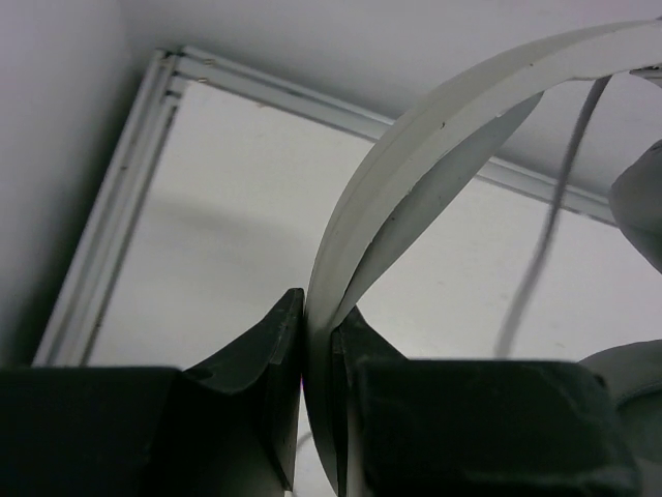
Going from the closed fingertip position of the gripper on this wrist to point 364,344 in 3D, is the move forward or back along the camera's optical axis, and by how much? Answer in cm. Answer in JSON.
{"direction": "back", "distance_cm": 5.8}

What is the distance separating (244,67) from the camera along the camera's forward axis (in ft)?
1.754

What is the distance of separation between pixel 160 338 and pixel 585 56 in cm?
42.8

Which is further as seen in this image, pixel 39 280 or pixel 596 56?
pixel 39 280

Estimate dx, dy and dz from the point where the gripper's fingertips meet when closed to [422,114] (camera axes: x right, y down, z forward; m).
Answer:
(0.028, -0.051, -0.050)

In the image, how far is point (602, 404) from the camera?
0.033 m

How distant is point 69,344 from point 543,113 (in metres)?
0.625

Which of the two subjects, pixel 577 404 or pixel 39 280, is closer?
pixel 577 404

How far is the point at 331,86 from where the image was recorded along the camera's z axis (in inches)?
22.00

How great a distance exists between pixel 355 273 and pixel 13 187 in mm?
405

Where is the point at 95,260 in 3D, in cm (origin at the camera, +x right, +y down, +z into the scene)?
(-25.6, 0.7, 43.0)

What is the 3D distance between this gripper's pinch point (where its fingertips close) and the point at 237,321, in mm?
316

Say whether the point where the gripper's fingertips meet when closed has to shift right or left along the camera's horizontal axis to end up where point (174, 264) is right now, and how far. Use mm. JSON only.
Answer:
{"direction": "left", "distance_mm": 168}

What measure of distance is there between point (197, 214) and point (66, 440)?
1.480ft

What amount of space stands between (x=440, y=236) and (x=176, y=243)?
0.330m

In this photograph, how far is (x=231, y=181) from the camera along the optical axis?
477mm

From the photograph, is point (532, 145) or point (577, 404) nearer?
point (577, 404)

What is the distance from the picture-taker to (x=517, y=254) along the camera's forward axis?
22.45 inches

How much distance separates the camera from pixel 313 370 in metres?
0.112

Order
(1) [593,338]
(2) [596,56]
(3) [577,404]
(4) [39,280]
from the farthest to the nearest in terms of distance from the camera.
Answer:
1. (1) [593,338]
2. (4) [39,280]
3. (2) [596,56]
4. (3) [577,404]

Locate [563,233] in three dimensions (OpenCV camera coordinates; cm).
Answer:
(34.5, -3.1, 60.3)

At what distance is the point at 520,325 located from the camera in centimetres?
54.5

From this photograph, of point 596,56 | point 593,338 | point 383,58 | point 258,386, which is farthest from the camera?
point 593,338

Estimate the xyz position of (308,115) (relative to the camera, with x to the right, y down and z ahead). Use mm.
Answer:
(-33, -183, 532)

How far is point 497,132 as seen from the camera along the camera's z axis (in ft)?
0.354

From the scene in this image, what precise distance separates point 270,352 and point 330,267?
28 mm

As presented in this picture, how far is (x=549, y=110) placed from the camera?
52.4 cm
